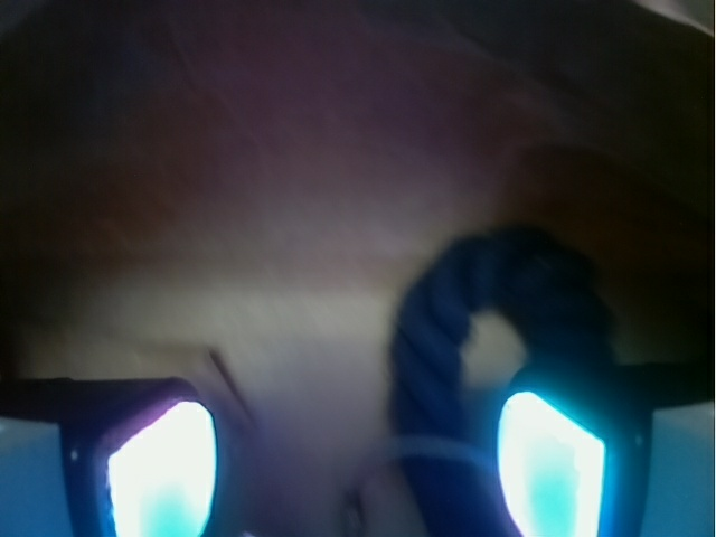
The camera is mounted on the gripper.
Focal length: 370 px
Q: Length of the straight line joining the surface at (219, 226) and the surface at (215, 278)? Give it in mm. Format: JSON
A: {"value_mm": 15}
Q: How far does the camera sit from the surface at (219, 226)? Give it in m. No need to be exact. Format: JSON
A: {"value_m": 0.10}
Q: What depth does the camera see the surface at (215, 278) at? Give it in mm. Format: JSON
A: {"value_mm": 103}
